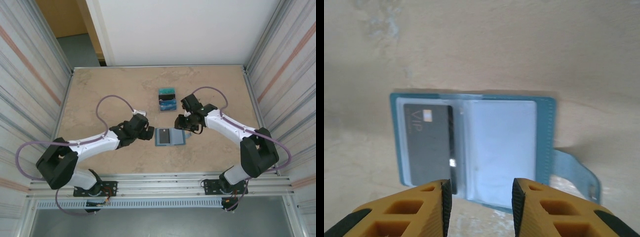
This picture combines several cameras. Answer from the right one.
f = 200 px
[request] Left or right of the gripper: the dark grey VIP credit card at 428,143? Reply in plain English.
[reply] With respect to the fingers, the dark grey VIP credit card at 428,143 is located on the left.
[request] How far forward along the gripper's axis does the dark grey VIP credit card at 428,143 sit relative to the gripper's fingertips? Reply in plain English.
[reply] Along the gripper's pointing direction, the dark grey VIP credit card at 428,143 lies ahead of the fingertips by 8.9 centimetres.
